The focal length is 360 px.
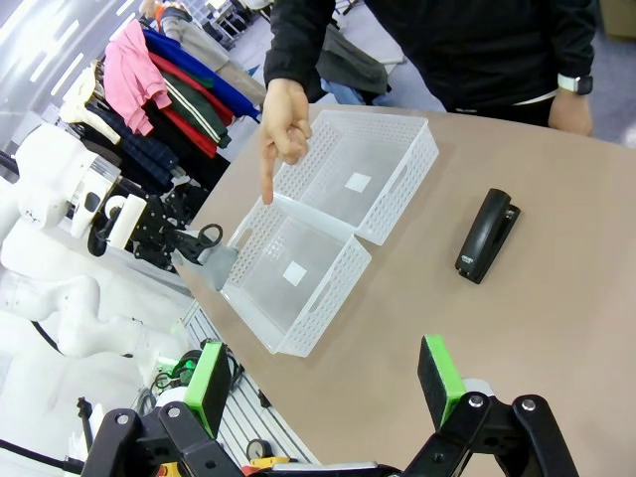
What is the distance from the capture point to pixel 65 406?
5.338ft

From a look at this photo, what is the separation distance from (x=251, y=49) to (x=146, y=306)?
4035 mm

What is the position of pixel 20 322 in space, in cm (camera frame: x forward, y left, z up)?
(143.6, 160.4, -41.7)

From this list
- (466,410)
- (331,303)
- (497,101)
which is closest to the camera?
(466,410)

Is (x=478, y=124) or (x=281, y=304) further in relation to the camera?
(x=281, y=304)

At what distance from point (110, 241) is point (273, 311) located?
321 mm

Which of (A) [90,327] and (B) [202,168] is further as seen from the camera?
(B) [202,168]

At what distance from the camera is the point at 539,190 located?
429 millimetres

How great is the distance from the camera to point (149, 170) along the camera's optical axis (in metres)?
1.86

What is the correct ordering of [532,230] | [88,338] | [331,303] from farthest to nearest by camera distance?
[88,338] → [331,303] → [532,230]

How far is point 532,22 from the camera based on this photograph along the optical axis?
425 mm

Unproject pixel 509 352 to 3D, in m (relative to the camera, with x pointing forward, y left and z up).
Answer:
(0.368, -0.223, -0.125)

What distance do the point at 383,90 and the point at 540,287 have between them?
2.03 m

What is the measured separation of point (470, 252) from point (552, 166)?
188mm

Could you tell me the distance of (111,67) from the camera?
154.9cm

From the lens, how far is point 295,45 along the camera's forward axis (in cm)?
50.6

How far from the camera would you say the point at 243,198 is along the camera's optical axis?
93.3 cm

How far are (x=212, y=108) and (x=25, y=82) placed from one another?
3673 mm

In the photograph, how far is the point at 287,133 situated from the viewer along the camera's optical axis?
1.584ft

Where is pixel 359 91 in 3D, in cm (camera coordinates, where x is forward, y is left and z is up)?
(213.0, -25.8, 96.5)

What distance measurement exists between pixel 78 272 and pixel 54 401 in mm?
821

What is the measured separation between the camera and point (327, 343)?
54.5 cm

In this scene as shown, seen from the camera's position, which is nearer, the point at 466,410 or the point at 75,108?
the point at 466,410
